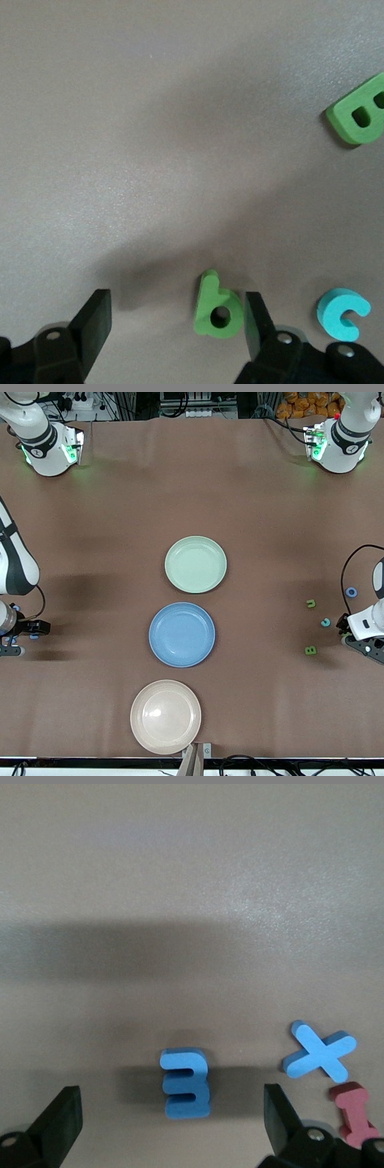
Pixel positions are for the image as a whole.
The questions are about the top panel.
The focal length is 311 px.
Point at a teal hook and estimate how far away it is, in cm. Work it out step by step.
Pixel: (342, 313)
Endpoints: (330, 336), (351, 290)
Apparent span = sqrt((351 - 330)^2 + (336 - 290)^2) = 51 px
Actual span: about 2.5 cm
Depth = focal length * actual span / apparent span = 311 * 2.5 / 51 = 15.2 cm
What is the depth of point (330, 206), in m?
0.157
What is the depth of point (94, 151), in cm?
15.6
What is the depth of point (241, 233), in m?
0.159
